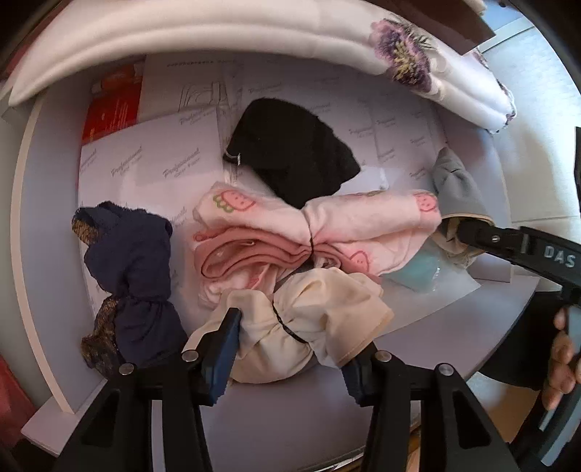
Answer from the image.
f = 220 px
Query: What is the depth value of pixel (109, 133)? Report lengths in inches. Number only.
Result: 4.8
